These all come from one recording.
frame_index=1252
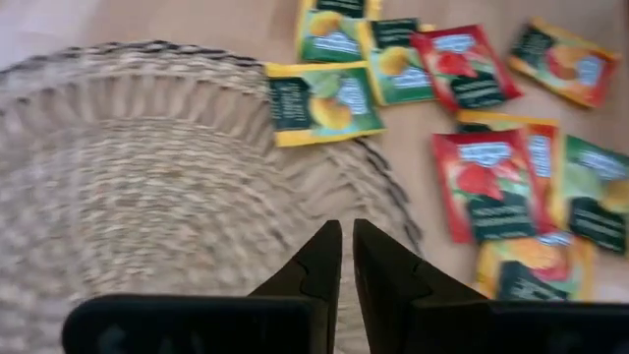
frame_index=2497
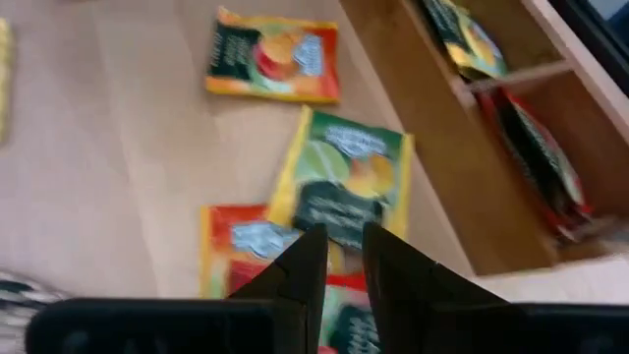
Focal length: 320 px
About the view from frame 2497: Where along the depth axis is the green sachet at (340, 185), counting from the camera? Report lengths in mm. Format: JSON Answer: {"estimate_mm": 159}
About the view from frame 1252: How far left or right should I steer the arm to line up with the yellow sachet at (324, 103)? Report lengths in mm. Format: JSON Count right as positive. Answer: {"right_mm": -5}
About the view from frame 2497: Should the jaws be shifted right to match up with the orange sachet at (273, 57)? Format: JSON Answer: {"estimate": false}
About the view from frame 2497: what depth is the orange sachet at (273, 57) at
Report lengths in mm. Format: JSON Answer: {"estimate_mm": 186}
